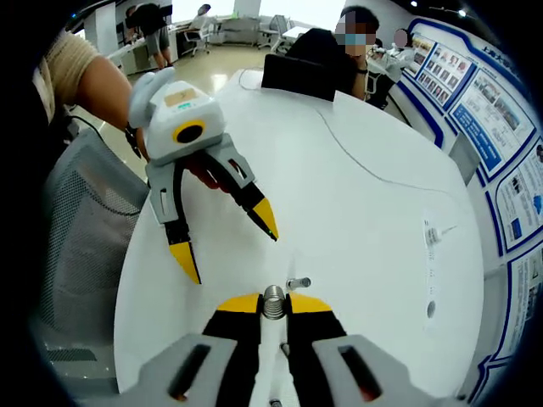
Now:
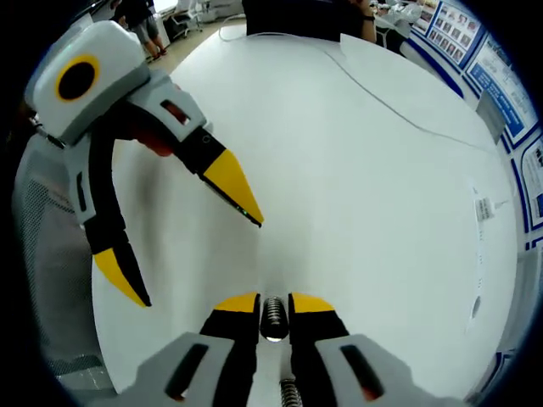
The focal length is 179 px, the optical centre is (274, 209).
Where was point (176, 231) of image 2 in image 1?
[211, 237]
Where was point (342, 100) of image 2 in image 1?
[324, 158]
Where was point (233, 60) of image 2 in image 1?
[248, 112]
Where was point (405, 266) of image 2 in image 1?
[359, 270]
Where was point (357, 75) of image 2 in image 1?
[339, 135]
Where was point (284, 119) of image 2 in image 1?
[284, 171]
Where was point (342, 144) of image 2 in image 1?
[320, 191]
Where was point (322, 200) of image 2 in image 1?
[305, 226]
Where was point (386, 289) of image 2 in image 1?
[345, 283]
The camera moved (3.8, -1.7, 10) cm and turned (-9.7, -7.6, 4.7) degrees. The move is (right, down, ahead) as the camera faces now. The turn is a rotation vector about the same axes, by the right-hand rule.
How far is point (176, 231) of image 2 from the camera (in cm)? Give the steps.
Same point in image 1: (211, 237)
Lens distortion: too large to triangulate
Depth by eye ≈ 14.8 cm
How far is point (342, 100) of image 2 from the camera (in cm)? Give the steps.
Same point in image 1: (324, 158)
Lens distortion: too large to triangulate
Depth by eye ≈ 19.7 cm
